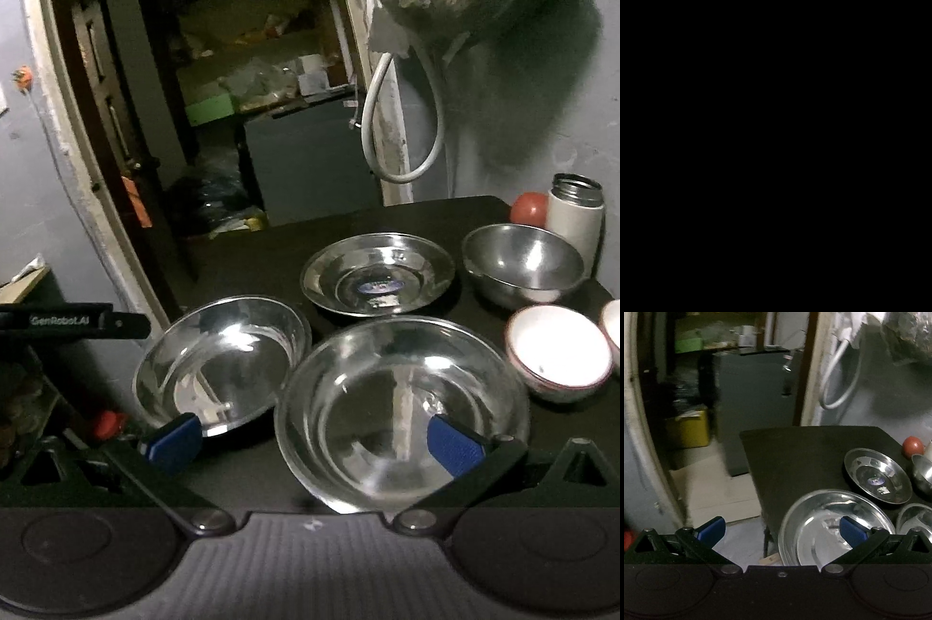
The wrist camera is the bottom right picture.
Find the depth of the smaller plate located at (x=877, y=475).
approximately 0.333 metres
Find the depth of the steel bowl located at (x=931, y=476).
approximately 0.315 metres
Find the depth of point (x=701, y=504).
approximately 1.133 metres
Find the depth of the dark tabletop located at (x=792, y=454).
approximately 0.357 metres
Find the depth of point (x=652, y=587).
approximately 0.037 metres
